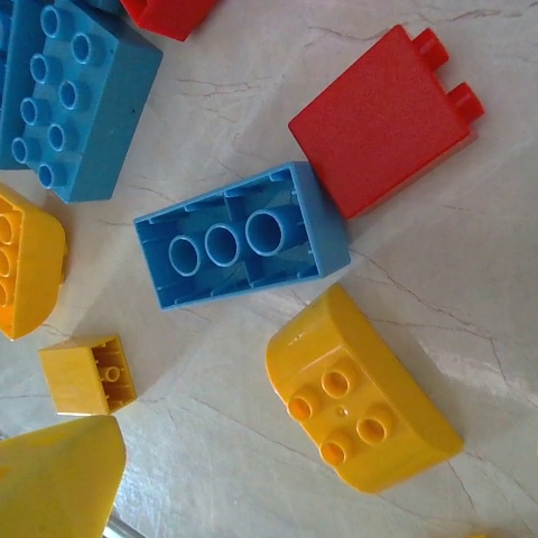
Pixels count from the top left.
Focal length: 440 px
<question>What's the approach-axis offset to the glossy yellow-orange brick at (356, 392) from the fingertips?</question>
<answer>0.029 m</answer>
